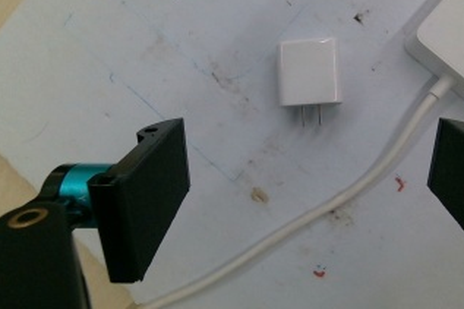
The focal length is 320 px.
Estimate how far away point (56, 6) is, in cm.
28.4
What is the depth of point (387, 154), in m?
0.247
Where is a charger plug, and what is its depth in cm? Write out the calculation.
Pixel: (308, 73)
Opposite edges: (279, 85), (337, 79)
Size in pixels = √((337 − 279)² + (85 − 79)²) = 58 px
Real size ≈ 4.3 cm
Depth = focal length × real size ÷ size in pixels = 320 × 4.3 ÷ 58 = 23.7 cm
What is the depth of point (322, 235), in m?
0.255
